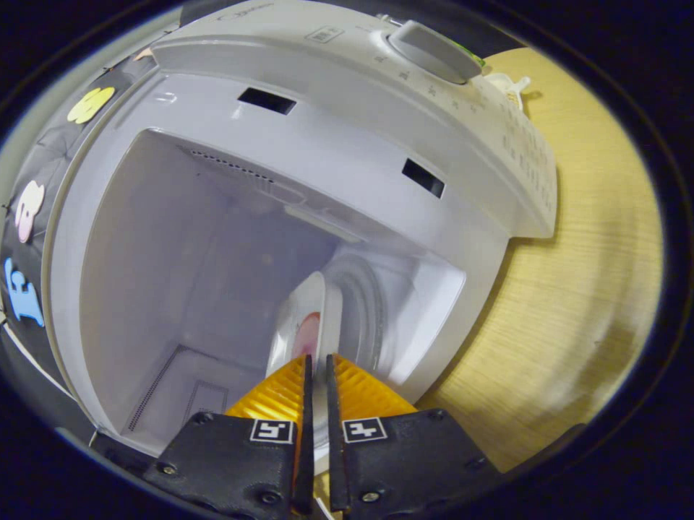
pixel x=147, y=236 vs pixel x=295, y=390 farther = pixel x=147, y=236
Euclidean pixel x=441, y=273–pixel x=152, y=157 = 0.222 metres
range to pixel x=152, y=157 = 0.101 metres
pixel x=151, y=185 observed depth = 0.117 metres
